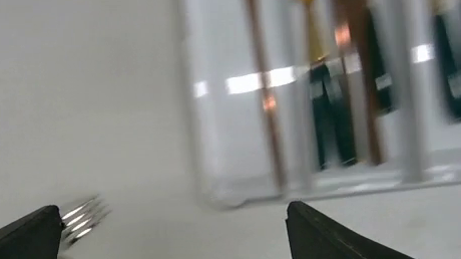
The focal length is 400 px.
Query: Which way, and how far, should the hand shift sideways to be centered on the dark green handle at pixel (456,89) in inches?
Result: right by 8.3
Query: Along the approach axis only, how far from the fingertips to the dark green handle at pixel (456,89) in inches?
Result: 5.9
